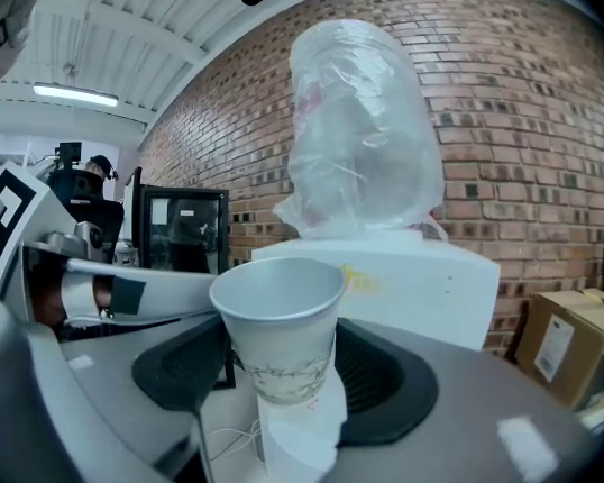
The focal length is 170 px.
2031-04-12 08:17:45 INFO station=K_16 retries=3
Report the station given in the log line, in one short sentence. The station is K_16.
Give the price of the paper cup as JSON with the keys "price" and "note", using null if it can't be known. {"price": null, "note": "The photo can't show what the cup cost."}
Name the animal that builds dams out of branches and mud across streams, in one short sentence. The beaver builds dams from branches and mud.
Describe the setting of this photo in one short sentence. It is an indoor space with a brick wall and a white ceiling with a strip light.
Which one is closer up, the cup at [281, 330] or pixel [323, 94]? The cup at [281, 330]
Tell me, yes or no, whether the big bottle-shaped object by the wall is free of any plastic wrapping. No, it's covered in clear plastic.
